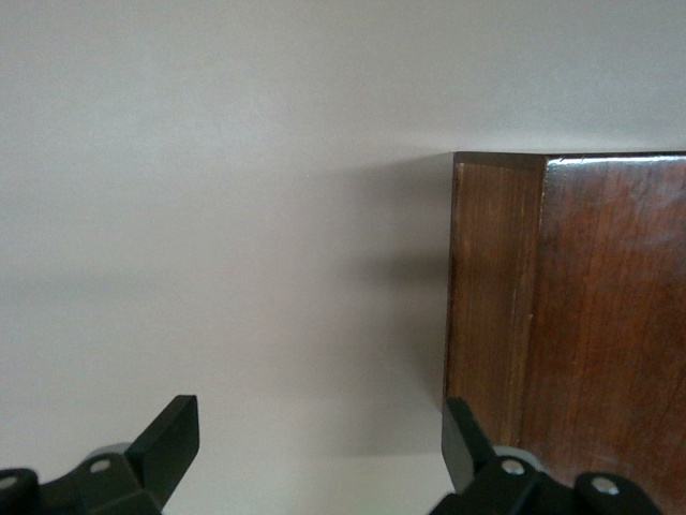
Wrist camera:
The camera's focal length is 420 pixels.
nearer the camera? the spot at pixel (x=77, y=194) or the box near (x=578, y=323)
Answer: the box near (x=578, y=323)
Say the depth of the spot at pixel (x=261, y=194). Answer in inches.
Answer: 19.0in
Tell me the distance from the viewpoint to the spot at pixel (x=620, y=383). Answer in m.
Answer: 0.317m
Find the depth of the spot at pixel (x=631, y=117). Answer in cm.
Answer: 47.3cm
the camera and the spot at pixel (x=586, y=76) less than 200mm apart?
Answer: nope
